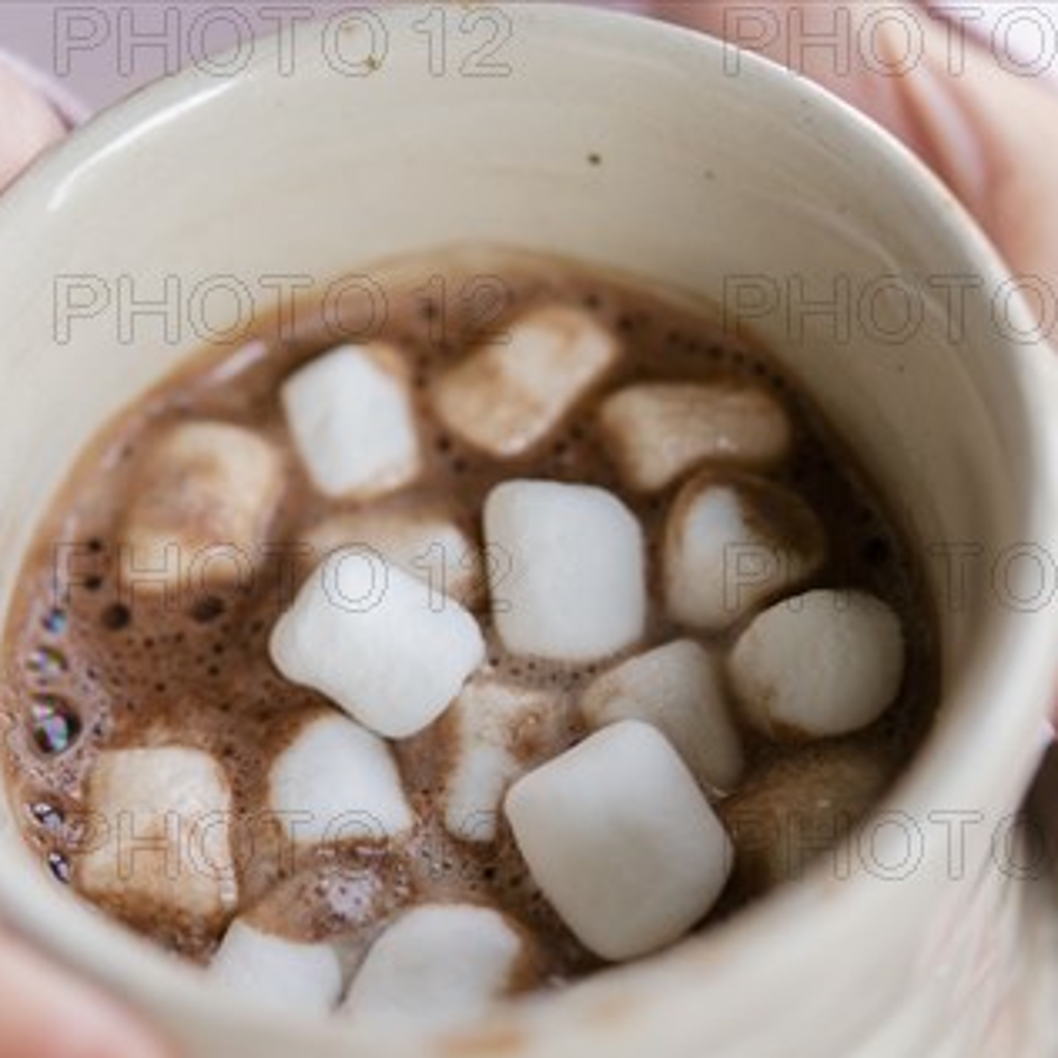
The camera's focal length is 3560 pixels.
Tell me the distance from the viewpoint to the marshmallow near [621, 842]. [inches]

10.3 inches

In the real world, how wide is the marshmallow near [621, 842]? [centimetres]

1.4 centimetres

